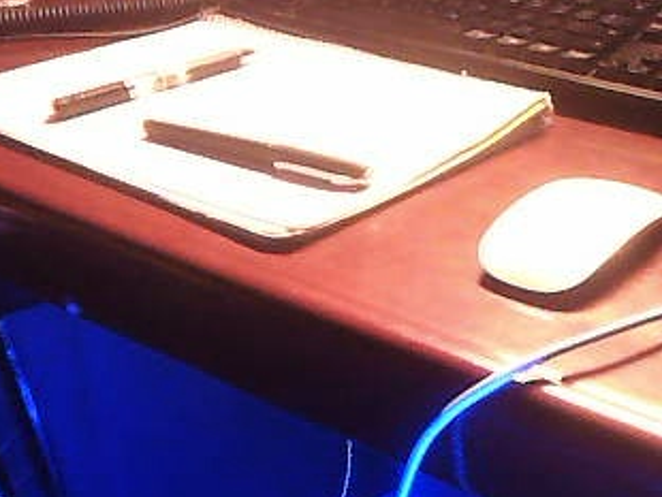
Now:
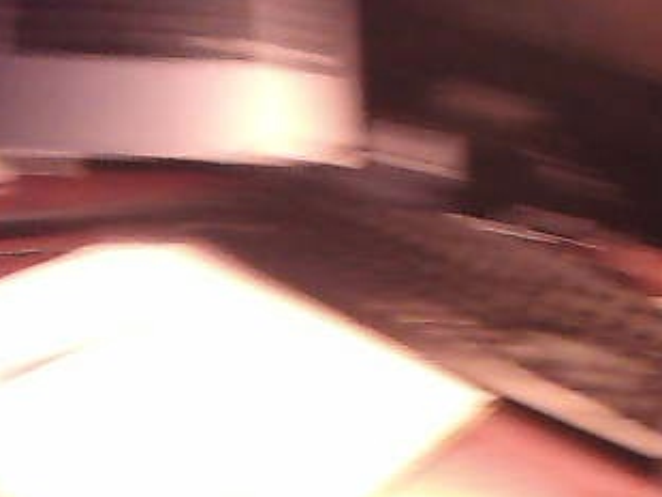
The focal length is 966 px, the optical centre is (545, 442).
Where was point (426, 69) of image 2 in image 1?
out of view
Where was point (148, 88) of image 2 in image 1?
out of view
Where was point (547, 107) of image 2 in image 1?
out of view
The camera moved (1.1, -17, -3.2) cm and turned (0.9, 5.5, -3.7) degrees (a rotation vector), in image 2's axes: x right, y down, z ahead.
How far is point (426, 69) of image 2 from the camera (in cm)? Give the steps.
Match in image 1: out of view, so can't triangulate
Depth by eye ≈ 88.2 cm
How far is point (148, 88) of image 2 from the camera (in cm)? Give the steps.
Match in image 1: out of view, so can't triangulate
Depth by eye ≈ 82.2 cm
